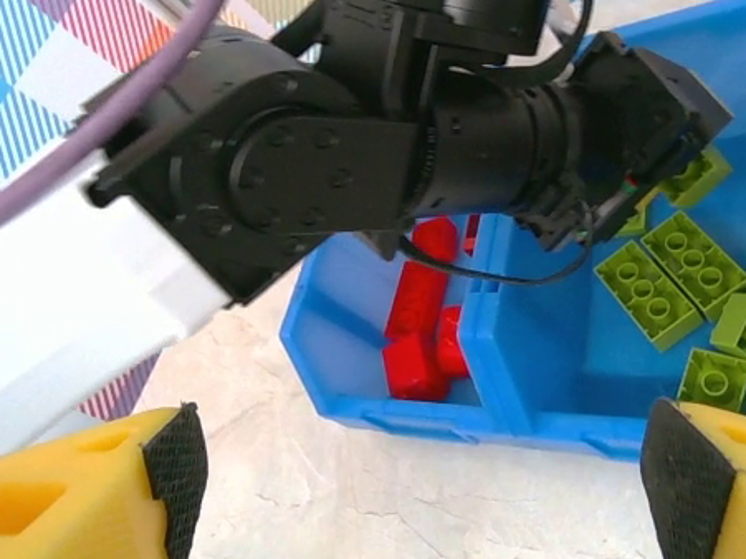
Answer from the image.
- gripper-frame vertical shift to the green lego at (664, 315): Down 157 mm.
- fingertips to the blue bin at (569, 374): 320 mm.
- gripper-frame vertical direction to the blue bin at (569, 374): Down.
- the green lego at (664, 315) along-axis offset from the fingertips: 240 mm.
